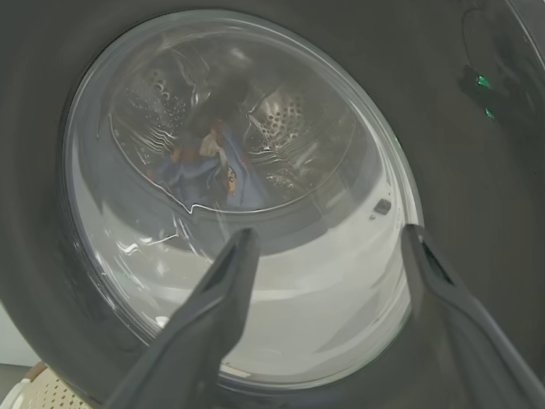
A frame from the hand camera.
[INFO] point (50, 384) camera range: 0.510 m
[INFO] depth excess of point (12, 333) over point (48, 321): 0.189 m
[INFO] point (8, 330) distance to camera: 0.502 m
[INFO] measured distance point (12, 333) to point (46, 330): 0.243 m
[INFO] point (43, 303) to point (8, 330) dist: 0.243 m
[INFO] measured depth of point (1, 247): 0.312 m
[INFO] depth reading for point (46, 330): 0.319 m
